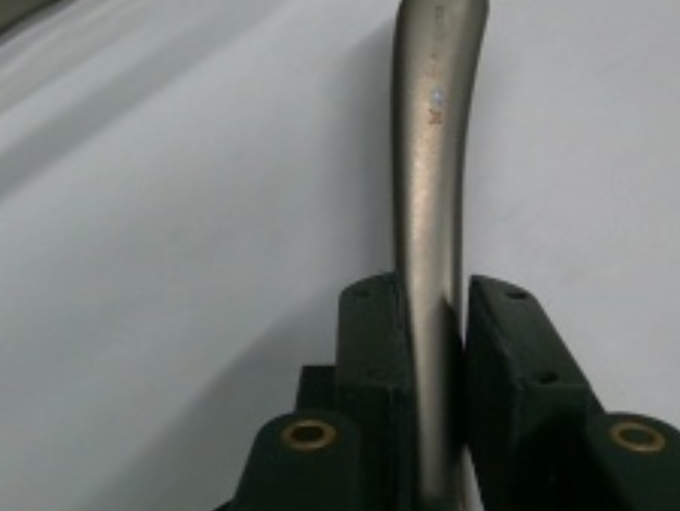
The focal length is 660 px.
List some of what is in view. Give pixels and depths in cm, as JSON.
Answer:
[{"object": "handle", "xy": [430, 155], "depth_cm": 10.4}]

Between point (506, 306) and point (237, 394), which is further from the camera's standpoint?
point (237, 394)

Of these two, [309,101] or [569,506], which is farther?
[309,101]

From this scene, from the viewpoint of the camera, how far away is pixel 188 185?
135 millimetres

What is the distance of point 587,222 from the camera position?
5.40 inches

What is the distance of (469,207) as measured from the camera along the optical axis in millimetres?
137

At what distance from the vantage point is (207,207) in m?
0.133

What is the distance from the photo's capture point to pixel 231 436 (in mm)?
115

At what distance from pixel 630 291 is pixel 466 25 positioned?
6.2cm

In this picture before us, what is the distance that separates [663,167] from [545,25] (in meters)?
0.045

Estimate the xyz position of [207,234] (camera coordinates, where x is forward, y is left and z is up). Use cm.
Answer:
(13.1, 2.6, 0.4)

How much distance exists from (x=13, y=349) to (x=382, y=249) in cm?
7.0

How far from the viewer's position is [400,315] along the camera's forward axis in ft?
0.287

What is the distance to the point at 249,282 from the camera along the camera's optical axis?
127mm

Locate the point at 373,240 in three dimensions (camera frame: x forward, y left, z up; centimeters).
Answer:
(13.2, -0.7, 0.3)

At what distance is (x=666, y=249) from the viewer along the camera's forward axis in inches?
5.33

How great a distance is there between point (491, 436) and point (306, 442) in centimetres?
2.6

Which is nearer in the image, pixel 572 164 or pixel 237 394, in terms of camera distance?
pixel 237 394
